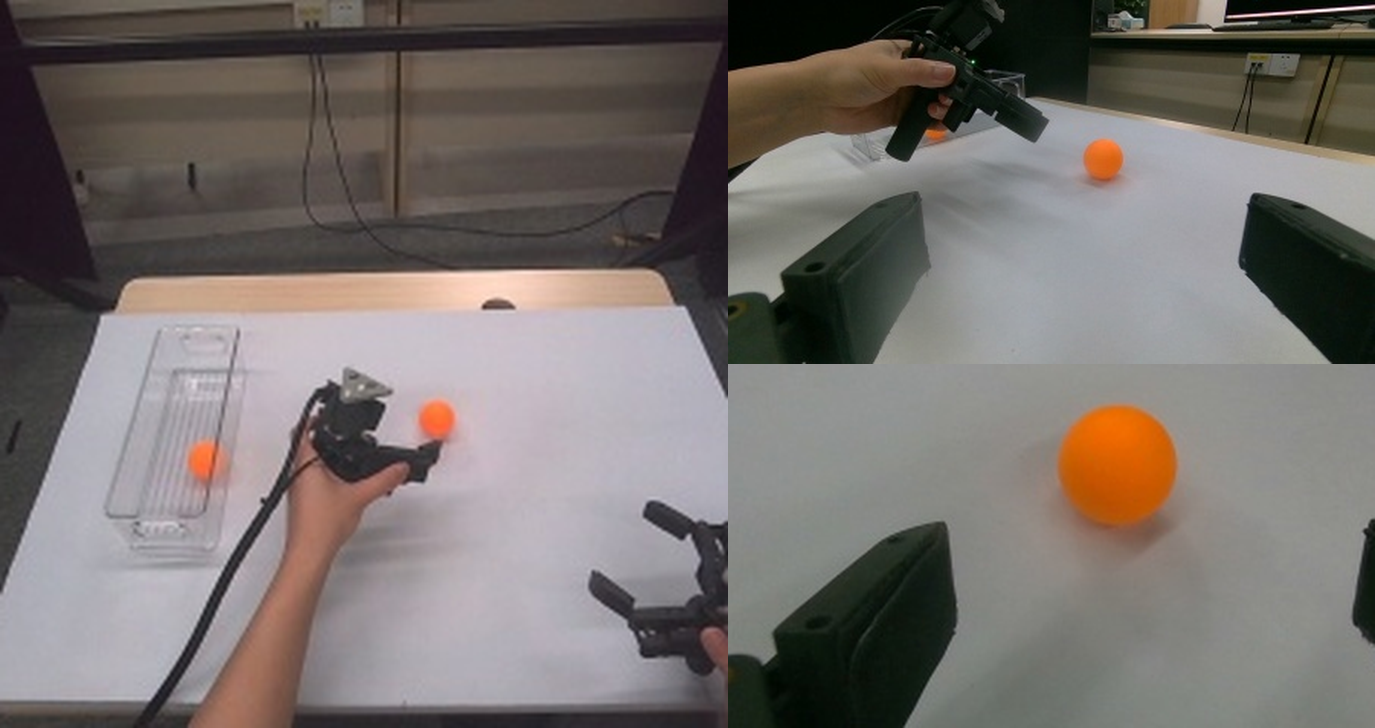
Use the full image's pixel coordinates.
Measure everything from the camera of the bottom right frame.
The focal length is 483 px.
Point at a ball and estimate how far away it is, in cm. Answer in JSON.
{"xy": [1118, 464], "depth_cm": 14.8}
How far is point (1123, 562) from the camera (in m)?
0.166
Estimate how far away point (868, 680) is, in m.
0.067
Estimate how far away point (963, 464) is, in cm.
17.9
